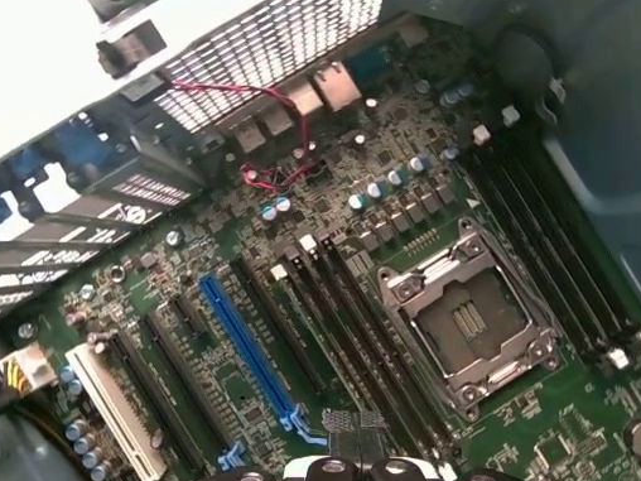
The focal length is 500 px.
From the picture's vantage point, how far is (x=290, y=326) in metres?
0.290

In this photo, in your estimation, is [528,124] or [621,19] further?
[528,124]

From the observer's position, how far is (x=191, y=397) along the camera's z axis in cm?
27.9

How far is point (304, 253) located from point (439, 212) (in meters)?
0.083

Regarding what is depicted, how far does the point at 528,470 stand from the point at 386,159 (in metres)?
0.200

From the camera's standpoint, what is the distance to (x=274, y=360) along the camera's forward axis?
29.0 cm

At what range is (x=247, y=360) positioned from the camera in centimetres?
28.0

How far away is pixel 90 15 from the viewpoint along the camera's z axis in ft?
0.877

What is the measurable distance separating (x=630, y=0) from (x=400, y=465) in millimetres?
180

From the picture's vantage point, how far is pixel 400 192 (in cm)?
29.1

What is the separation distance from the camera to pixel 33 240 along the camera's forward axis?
0.669 ft

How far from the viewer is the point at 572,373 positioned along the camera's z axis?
0.946ft

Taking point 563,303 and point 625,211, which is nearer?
point 625,211

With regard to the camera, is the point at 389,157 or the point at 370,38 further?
the point at 389,157

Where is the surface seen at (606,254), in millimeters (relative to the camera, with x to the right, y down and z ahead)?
(169, 8, 289)

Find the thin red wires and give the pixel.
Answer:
(305, 130)

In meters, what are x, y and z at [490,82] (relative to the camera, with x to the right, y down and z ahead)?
(0.101, -0.094, 0.292)

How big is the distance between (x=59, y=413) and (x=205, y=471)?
0.091 metres
